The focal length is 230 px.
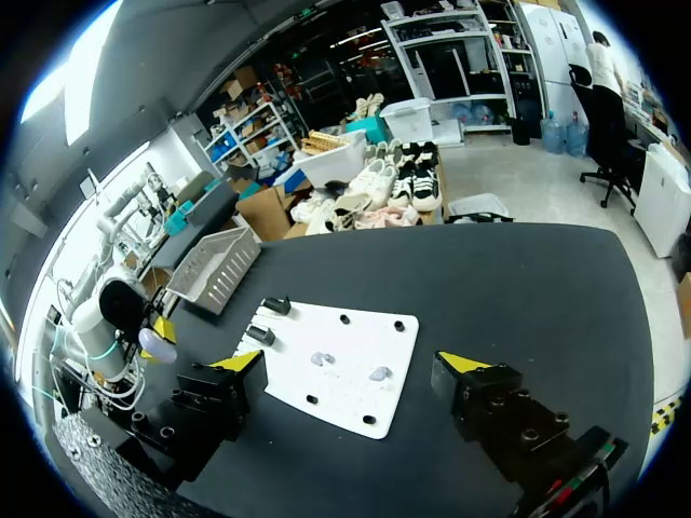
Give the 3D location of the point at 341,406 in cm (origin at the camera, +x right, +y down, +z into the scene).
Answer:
(-1.0, 16.1, 23.7)

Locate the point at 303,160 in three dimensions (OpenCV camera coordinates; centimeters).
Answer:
(-26.5, -63.5, 117.8)

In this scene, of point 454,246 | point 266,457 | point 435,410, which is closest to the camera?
point 435,410

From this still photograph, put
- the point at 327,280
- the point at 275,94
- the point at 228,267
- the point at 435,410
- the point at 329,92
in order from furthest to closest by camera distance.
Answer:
the point at 329,92, the point at 275,94, the point at 228,267, the point at 327,280, the point at 435,410

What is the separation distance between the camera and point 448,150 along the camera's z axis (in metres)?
2.199

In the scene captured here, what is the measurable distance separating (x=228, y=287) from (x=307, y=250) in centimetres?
22.3

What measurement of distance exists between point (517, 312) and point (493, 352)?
0.203 feet

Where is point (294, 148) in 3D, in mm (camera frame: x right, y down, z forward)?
(-904, -1981, 3218)

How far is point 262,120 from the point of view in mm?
2983

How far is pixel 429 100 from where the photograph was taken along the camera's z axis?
3.530 feet

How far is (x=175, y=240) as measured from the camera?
1538 millimetres

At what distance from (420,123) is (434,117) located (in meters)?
1.867

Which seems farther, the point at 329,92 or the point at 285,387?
the point at 329,92

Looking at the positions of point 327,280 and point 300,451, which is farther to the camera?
point 327,280

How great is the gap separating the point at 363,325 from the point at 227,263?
38.0cm

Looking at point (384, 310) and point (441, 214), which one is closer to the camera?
point (384, 310)

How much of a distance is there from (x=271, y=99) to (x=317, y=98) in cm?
81.4

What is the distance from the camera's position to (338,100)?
9.613 ft

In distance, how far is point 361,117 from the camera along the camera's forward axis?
1.280 metres

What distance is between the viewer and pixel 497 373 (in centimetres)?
6.4

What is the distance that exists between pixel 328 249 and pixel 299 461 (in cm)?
38.2

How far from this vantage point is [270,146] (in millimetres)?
3169

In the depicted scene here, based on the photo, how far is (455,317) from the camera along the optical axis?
26.2 cm
